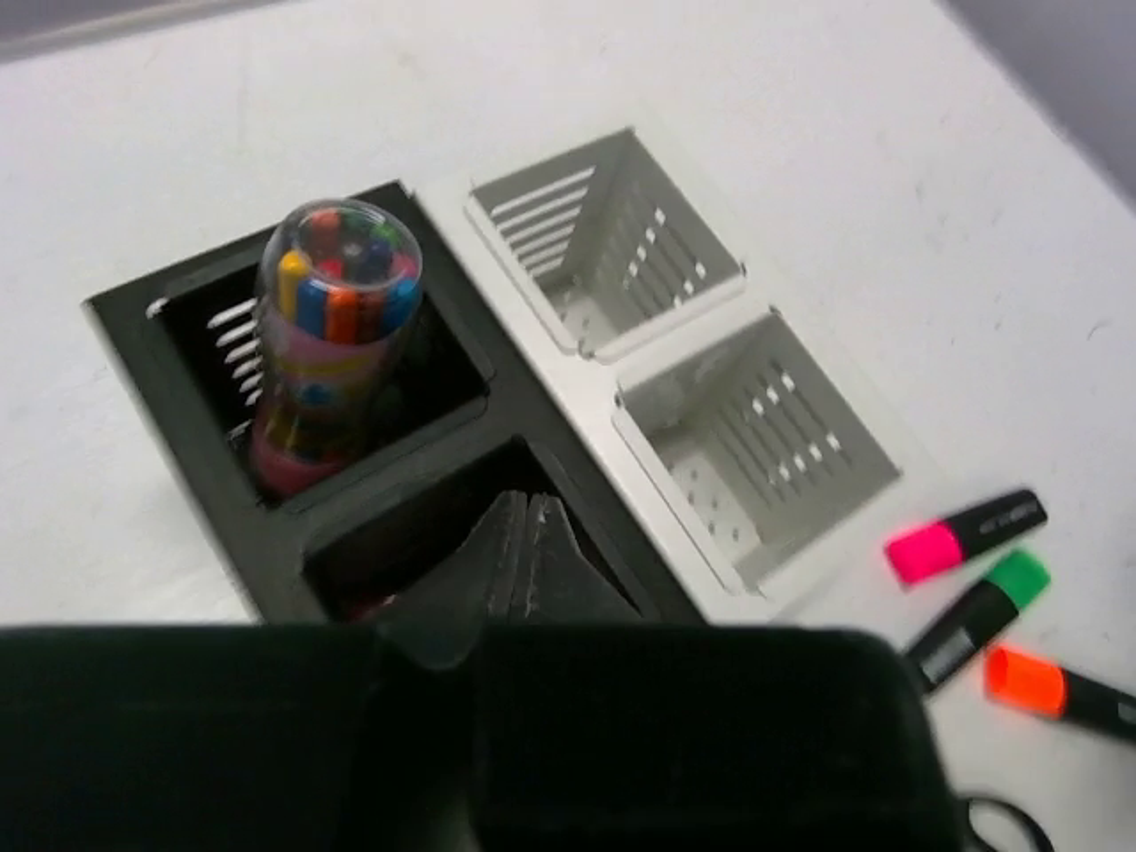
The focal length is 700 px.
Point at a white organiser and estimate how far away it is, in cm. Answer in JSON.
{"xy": [764, 465], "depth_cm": 31.1}
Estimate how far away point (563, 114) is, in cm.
44.0
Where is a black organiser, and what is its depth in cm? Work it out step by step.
Position in the image: (471, 430)
Edges: (231, 562), (529, 373)
Span in the image = √((529 - 231)² + (562 - 373)²) = 353 px
True span ≈ 10.4 cm
Distance from the camera = focal length × true span / span in the image = 700 × 10.4 / 353 = 20.6 cm
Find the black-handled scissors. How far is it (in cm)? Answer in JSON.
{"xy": [1023, 820], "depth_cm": 33.7}
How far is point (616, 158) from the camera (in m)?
0.284
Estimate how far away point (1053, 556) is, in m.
0.398
